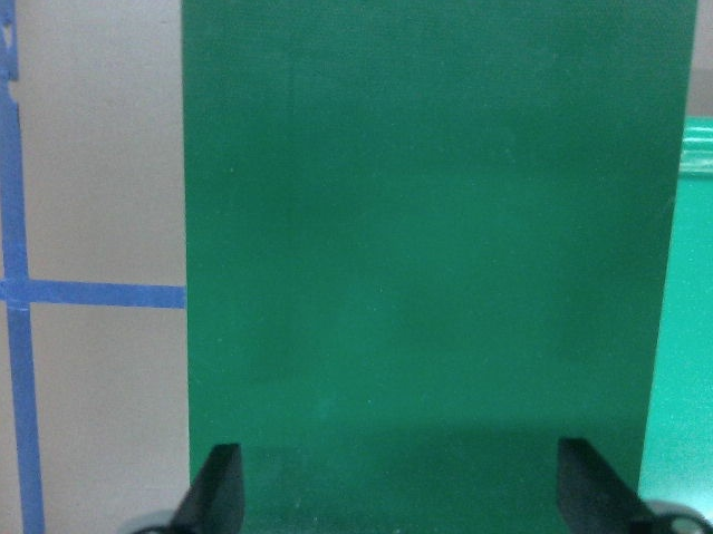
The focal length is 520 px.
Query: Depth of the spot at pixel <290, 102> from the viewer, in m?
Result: approximately 0.153 metres
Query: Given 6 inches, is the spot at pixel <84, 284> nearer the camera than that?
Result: no
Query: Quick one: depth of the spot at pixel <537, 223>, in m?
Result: approximately 0.161 metres
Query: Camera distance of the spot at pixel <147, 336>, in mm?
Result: approximately 233 millimetres
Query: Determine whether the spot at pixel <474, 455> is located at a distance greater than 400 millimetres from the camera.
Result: no
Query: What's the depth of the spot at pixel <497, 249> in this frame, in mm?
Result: approximately 162 millimetres
